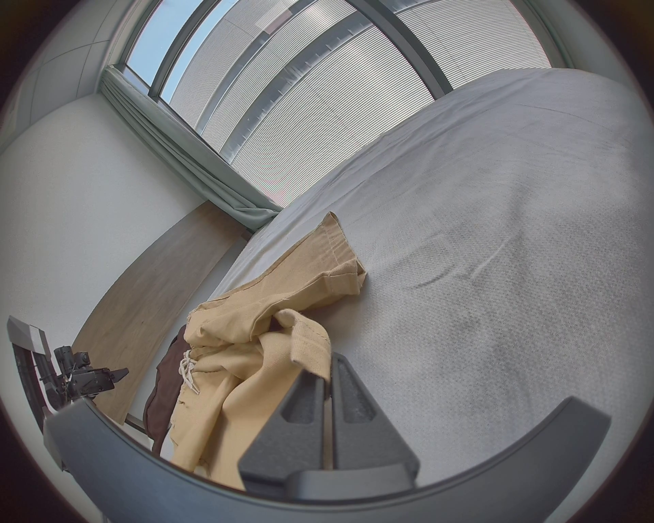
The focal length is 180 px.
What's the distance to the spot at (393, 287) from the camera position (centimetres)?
12.4

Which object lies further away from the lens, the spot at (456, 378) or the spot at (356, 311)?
spot at (356, 311)

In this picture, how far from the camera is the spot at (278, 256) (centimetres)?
40.7

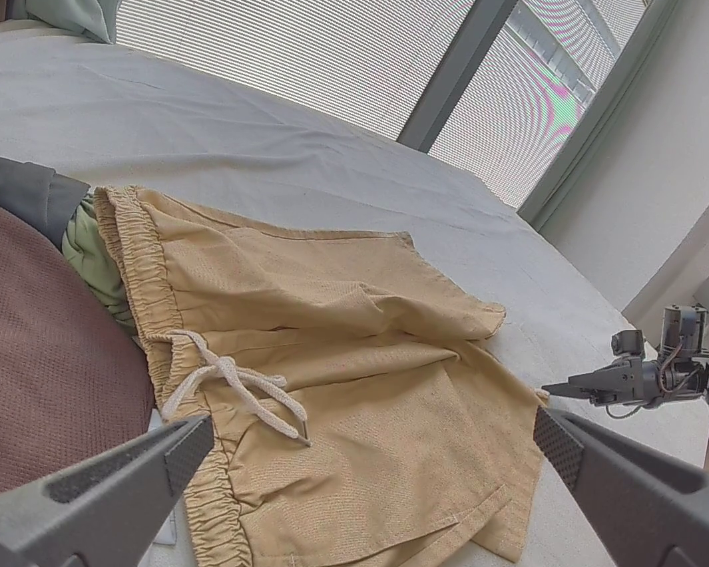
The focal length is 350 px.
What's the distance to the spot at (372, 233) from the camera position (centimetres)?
54.2

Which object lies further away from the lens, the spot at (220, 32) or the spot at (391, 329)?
spot at (220, 32)

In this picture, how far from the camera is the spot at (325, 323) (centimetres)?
28.8

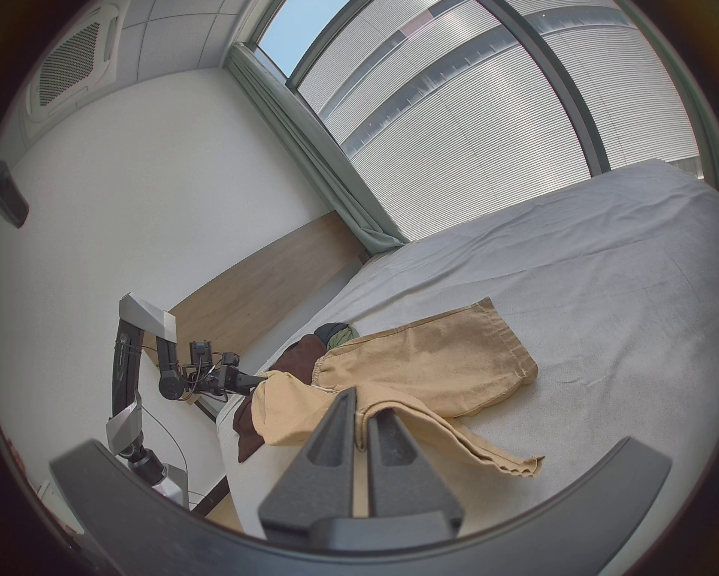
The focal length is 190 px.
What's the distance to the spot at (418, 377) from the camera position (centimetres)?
31.8

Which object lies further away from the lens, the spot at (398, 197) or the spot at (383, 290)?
spot at (398, 197)

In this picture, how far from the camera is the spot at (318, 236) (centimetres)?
129.4

